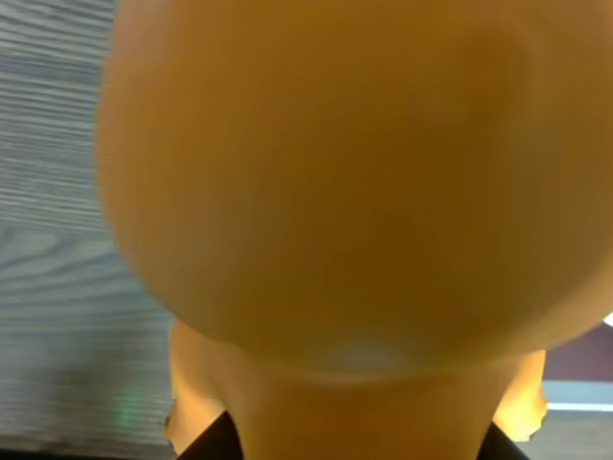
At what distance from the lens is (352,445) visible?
2.56 inches

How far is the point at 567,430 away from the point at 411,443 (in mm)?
349

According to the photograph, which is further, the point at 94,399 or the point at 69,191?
the point at 94,399

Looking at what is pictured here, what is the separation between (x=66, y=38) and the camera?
21.2cm

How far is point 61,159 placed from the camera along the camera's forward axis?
244 mm

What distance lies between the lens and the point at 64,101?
0.747ft

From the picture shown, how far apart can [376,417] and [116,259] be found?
9.41 inches

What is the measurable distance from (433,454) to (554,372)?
0.169 m

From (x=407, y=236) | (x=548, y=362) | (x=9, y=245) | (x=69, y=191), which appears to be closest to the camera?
(x=407, y=236)

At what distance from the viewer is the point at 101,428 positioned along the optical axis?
364mm

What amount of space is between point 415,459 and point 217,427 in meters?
0.030

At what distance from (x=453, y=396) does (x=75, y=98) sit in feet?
0.708

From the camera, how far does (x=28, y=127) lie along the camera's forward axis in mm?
236

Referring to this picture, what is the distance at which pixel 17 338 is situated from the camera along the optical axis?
1.037ft

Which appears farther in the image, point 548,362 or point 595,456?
point 595,456

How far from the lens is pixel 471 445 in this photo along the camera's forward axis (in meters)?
0.068

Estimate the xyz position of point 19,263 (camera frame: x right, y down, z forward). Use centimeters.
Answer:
(-15.3, 1.8, 28.2)

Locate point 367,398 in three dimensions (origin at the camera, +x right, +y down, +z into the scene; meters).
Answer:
(0.008, 0.022, 0.064)

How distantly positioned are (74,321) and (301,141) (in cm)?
29.0

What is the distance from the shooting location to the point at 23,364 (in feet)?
1.082

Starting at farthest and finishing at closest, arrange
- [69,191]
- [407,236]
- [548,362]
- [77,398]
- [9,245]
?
[77,398] → [9,245] → [69,191] → [548,362] → [407,236]

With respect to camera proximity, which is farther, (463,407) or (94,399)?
(94,399)

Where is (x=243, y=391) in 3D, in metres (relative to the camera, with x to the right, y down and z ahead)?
(-0.008, 0.023, 0.070)
